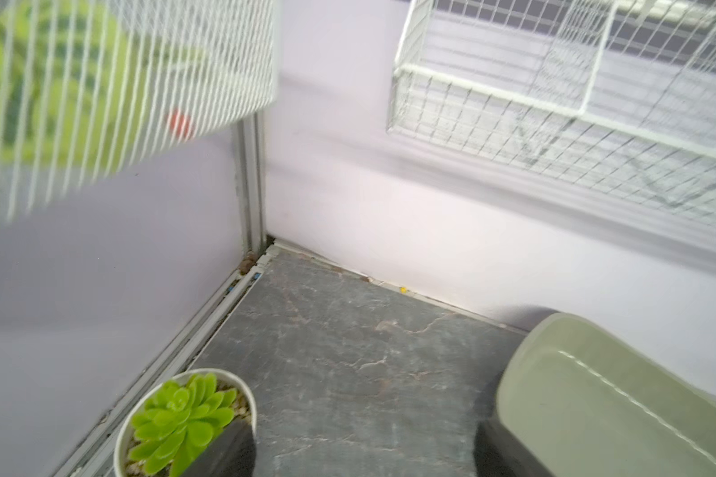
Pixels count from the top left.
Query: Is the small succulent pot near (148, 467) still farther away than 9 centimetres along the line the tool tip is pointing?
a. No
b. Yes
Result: a.
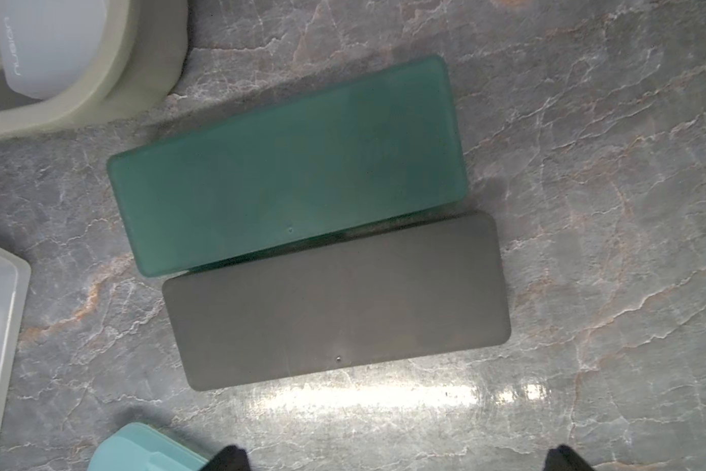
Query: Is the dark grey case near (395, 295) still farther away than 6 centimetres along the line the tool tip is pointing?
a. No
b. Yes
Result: b.
